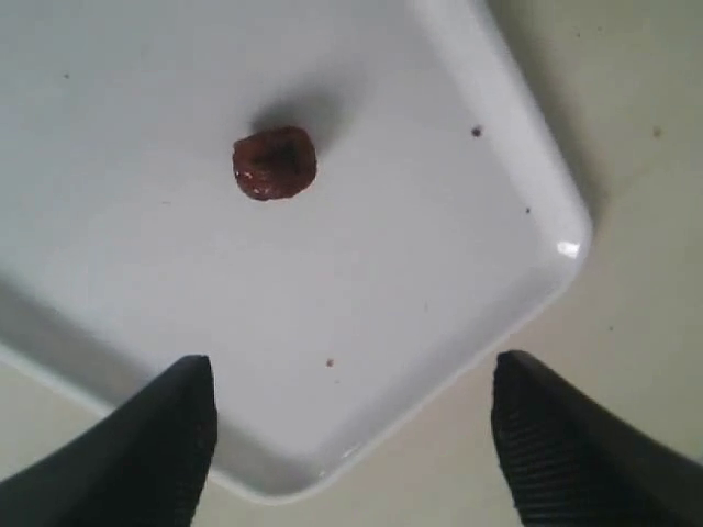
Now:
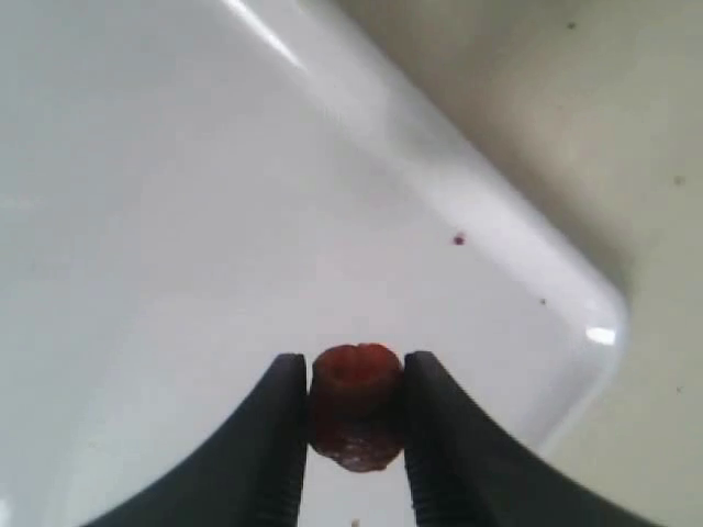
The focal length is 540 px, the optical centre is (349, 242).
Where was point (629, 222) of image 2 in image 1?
[612, 159]
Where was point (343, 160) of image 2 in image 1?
[405, 33]
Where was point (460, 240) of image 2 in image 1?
[477, 133]
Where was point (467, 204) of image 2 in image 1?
[492, 102]
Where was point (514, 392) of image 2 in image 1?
[485, 282]
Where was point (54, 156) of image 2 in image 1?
out of view
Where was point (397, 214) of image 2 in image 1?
[434, 95]
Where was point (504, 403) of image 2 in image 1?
[475, 290]
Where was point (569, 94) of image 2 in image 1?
[594, 30]
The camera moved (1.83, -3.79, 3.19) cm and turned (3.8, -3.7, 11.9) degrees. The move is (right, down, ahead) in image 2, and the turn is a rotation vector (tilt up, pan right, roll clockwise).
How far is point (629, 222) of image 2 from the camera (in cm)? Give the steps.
Same point in image 1: (612, 159)
Lens distortion: small
Without the rotation = (612, 159) rotated by (-3.8, 3.7, -11.9) degrees = (633, 136)
Parallax in y = 136 - 222 = -86 px
Pixels from centre = 136 - 242 = -106 px
Depth = (focal length · move down - pixels from centre · move ahead) / parallax = (540 · (-3.79) - (-106) · 3.19) / (-86) = (-2046.6 - (-338.14)) / (-86) = -1708.46 / (-86) = 19.9 cm
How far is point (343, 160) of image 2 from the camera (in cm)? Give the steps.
Same point in image 1: (405, 33)
Lens distortion: small
Without the rotation = (405, 33) rotated by (-3.8, 3.7, -11.9) degrees = (398, 61)
Parallax in y = 61 - 160 = -99 px
Pixels from centre = 61 - 242 = -181 px
Depth = (focal length · move down - pixels from centre · move ahead) / parallax = (540 · (-3.79) - (-181) · 3.19) / (-99) = (-2046.6 - (-577.39)) / (-99) = -1469.21 / (-99) = 14.8 cm
